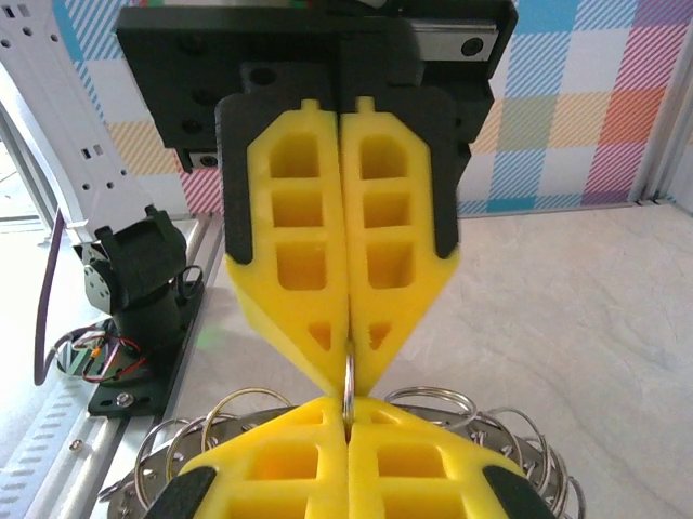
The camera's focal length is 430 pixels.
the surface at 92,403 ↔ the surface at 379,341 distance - 15.7in
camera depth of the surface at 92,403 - 15.3in
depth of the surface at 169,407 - 15.4in
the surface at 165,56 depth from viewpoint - 4.0in
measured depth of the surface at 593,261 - 21.8in
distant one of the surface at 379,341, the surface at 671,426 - the surface at 671,426
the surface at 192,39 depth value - 3.9in
